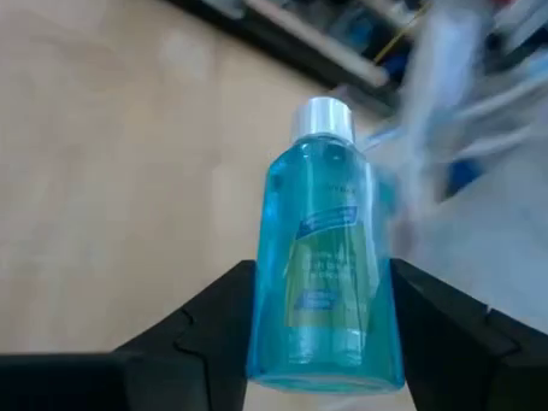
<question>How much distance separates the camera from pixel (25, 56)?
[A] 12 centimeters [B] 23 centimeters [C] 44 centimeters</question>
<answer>[B]</answer>
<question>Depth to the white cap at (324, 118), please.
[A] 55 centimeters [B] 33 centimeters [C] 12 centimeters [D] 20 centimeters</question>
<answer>[C]</answer>
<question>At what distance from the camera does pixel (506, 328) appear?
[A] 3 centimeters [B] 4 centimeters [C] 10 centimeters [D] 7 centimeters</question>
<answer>[D]</answer>
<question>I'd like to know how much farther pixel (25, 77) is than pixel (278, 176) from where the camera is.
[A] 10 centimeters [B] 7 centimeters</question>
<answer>[A]</answer>
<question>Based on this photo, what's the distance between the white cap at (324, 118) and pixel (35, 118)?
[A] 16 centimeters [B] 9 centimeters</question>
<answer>[A]</answer>
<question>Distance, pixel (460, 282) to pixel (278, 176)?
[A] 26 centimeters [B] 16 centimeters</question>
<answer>[B]</answer>
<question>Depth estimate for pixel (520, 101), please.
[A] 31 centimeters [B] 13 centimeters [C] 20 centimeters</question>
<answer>[C]</answer>
